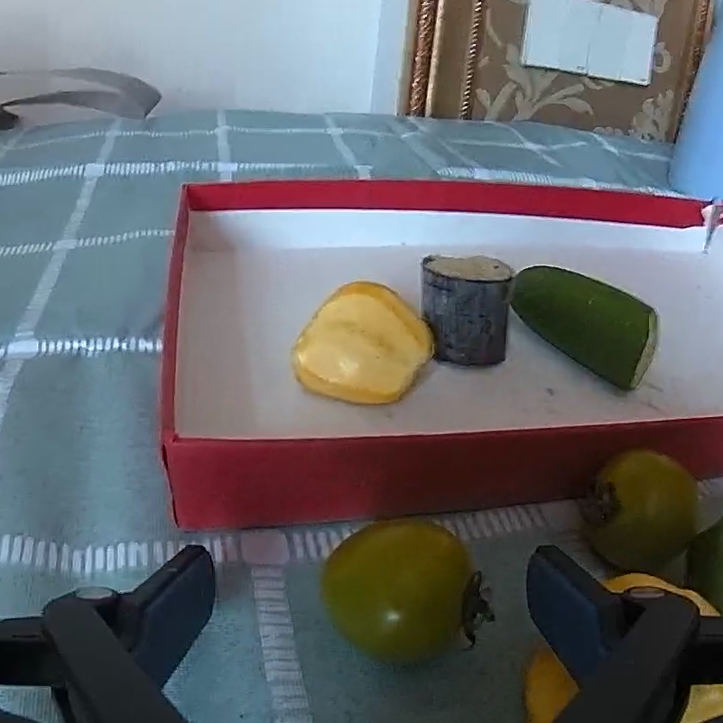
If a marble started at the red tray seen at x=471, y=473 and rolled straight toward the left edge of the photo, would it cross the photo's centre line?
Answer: yes
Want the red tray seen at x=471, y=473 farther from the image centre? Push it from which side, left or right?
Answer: left
